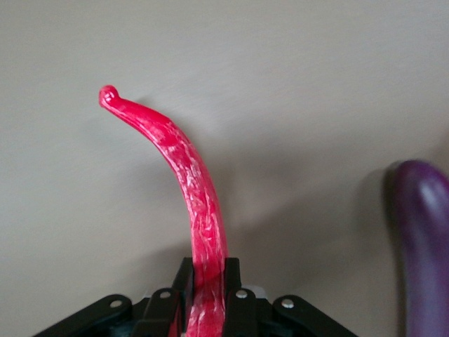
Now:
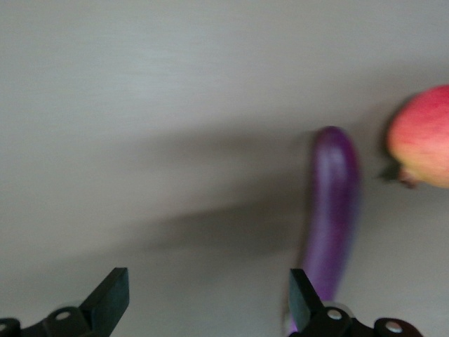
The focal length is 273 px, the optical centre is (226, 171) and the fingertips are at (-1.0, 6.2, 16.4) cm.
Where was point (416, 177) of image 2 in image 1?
out of view
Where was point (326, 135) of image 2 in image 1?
[413, 170]
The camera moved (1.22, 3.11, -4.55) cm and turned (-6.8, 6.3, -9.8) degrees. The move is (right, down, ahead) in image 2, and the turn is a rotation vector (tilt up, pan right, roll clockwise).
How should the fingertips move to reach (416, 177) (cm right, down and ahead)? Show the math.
Match in image 1: out of view, so can't triangulate
Depth ≈ 21.0 cm
Right of the camera ≈ 14.8 cm
Down from the camera ≈ 0.5 cm
Offset = (right, down, depth) - fingertips = (14.8, 0.5, 21.0) - (-1.0, 6.2, 16.4) = (15.8, -5.7, 4.6) cm
Is that point where the fingertips would close? no
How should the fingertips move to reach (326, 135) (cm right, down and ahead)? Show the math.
Match in image 1: (413, 170)
Lens distortion: small
Without the rotation = (413, 170) rotated by (6.8, -6.3, 9.8) degrees = (372, 166)
Disparity in x = 372 - 326 = 46 px
Pixels from centre = 372 - 226 = 146 px
Depth = (focal length * move right - pixels from centre * move ahead) / disparity = (273 * 1.22 - 146 * (-4.55)) / 46 = (333.06 - (-664.3)) / 46 = 997.36 / 46 = 21.7 cm
Right of the camera = (x - centre x) * depth / focal length = (326 - 226) * 21.7 / 273 = 7.9 cm
Down from the camera = (y - centre y) * depth / focal length = (135 - 171) * 21.7 / 273 = -2.9 cm
Offset = (right, down, depth) - fingertips = (7.9, -2.9, 21.7) - (-1.0, 6.2, 16.4) = (8.9, -9.1, 5.3) cm
Is that point where the fingertips would close? no
